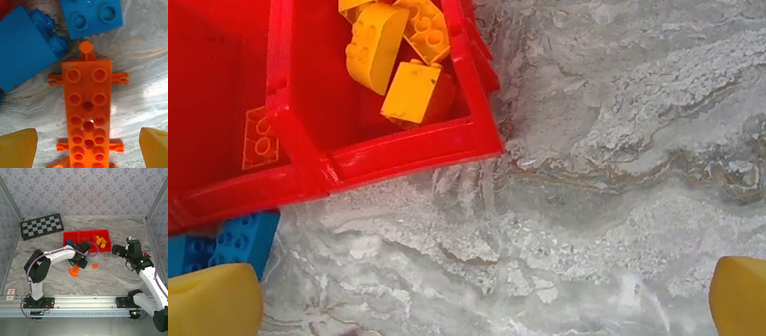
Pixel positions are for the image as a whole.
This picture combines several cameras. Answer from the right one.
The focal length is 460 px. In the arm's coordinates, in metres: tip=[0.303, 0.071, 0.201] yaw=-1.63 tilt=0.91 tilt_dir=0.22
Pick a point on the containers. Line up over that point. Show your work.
Containers: at (397, 154)
Where the gripper would land: (597, 301)
Error right in the picture ~ -0.103 m
Error up in the picture ~ 0.083 m
Picture right, in the arm's axes = (cos(yaw), sin(yaw)) = (cos(-1.63), sin(-1.63)) = (-0.059, -0.998)
Picture up, in the arm's axes = (-sin(yaw), cos(yaw)) = (0.998, -0.059)
Move = error right * picture right + error up * picture up = -0.103 * (-0.059, -0.998) + 0.083 * (0.998, -0.059) = (0.089, 0.098) m
New position = tip + move = (0.303, 0.071) + (0.089, 0.098) = (0.392, 0.169) m
Distance to move = sqrt(0.089**2 + 0.098**2) = 0.132 m
Lined up already (within 0.02 m)? 0.132 >= 0.02, so no
